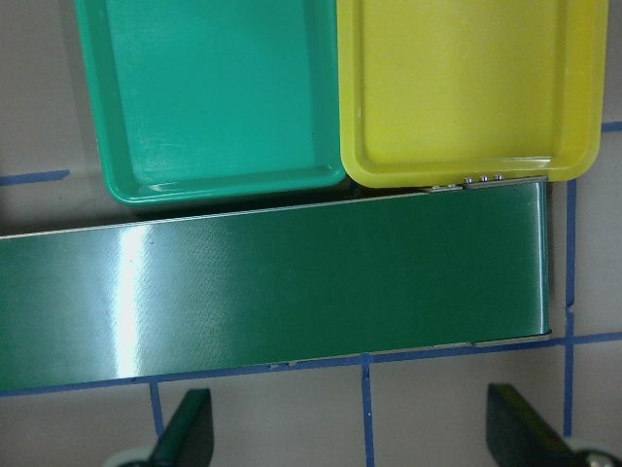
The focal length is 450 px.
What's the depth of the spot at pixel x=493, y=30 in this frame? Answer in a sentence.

Seen from the camera, the spot at pixel x=493, y=30 lies at a depth of 18.2 inches.

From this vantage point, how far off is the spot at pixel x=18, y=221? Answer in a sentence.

The z-distance from the camera to the spot at pixel x=18, y=221 is 19.1 inches.

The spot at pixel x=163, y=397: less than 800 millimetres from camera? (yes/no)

yes

